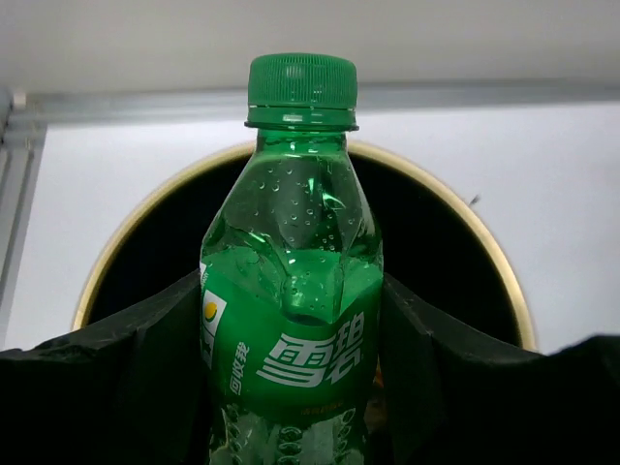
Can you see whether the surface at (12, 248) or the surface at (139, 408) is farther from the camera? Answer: surface at (12, 248)
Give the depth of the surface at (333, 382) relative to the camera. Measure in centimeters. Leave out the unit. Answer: 11.4
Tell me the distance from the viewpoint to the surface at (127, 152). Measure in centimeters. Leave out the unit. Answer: 50.9
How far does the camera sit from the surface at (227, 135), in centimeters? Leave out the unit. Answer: 51.9
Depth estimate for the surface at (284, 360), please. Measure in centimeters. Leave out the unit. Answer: 10.9
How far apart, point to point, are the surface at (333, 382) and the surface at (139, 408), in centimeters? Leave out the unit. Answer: 5.5
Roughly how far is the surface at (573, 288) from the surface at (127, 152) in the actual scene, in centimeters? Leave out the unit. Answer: 59.2
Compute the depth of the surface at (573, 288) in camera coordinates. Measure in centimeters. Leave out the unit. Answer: 45.5
